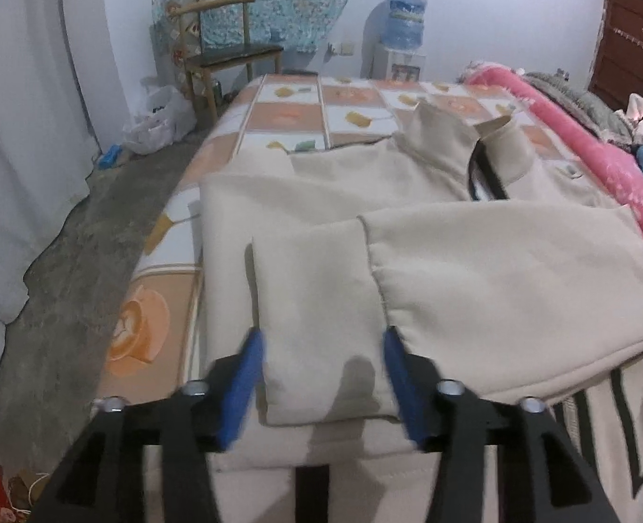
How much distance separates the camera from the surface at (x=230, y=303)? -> 15.0 cm.
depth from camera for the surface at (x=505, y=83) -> 49.9 cm.
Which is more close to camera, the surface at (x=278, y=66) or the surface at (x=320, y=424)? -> The surface at (x=320, y=424).
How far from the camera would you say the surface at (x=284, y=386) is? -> 12.4 cm.
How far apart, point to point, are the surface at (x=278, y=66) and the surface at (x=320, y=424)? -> 142.7 cm.
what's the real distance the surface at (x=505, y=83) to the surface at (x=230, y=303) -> 75.4 cm.
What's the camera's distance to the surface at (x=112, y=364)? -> 14.1 cm.
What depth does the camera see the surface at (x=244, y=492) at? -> 10.2 cm.
